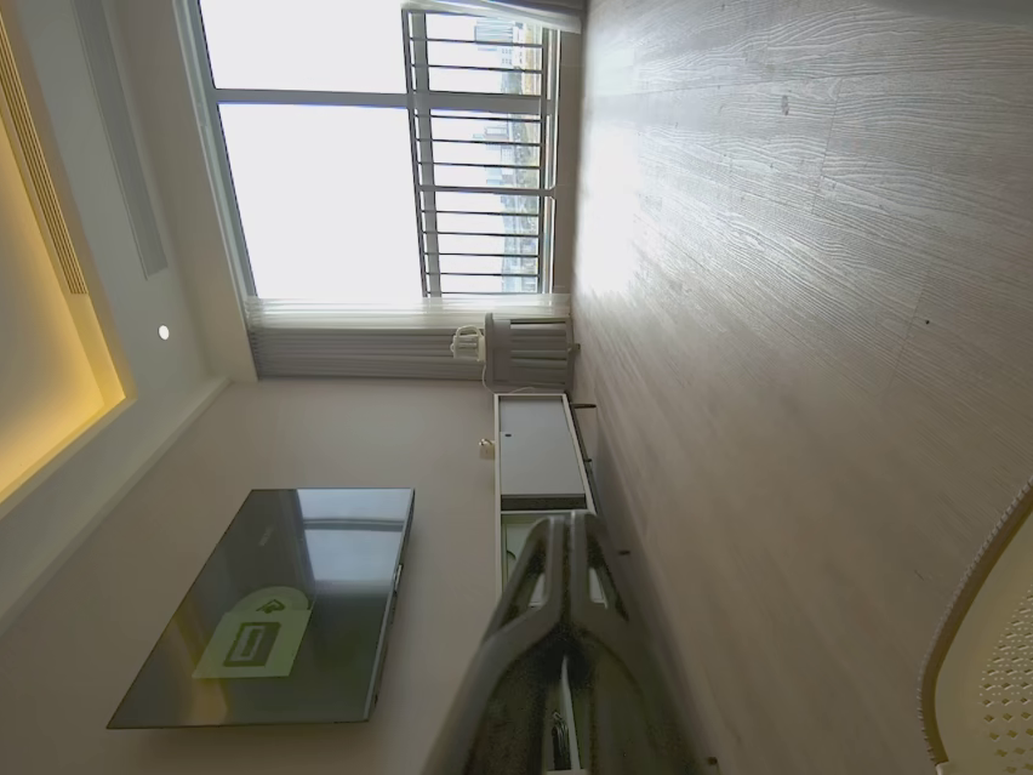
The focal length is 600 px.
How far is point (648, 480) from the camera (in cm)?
202.3
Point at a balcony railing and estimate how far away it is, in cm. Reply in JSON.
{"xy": [481, 64], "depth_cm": 345.1}
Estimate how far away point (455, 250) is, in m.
3.91
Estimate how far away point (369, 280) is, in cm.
401.7
